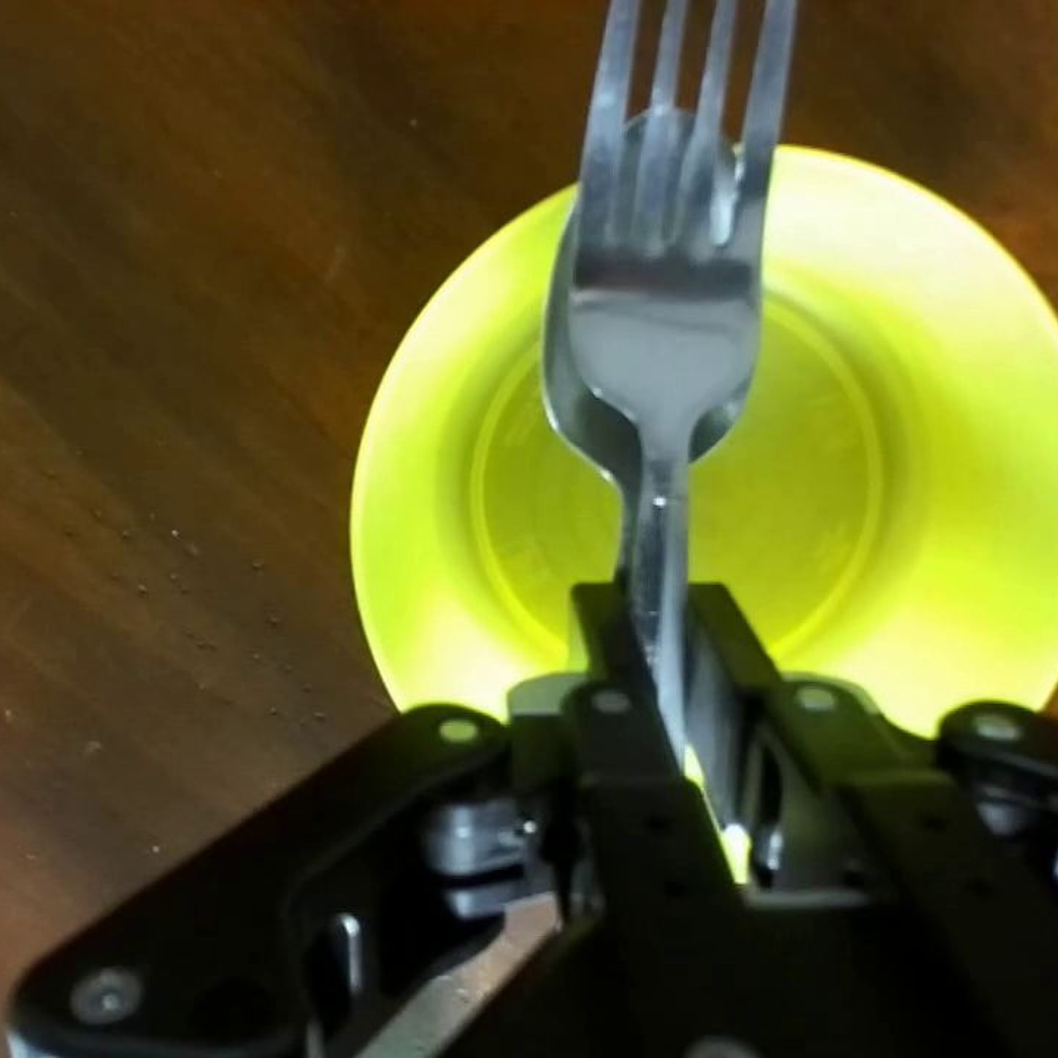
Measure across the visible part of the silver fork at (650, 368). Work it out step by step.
True size ≈ 2.6 cm
Endpoints: (575, 360), (750, 379)
Size in pixels = √((750 - 575)² + (379 - 360)²) = 176 px
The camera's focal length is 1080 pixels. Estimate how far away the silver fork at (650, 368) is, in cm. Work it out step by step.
Depth = focal length × true size / size in pixels = 1080 × 2.6 / 176 = 16.0 cm
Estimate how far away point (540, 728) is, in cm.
13.0
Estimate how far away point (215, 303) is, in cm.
21.4
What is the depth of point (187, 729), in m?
0.23
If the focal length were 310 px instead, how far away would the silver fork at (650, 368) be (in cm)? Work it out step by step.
Depth = focal length × true size / size in pixels = 310 × 2.6 / 176 = 4.6 cm
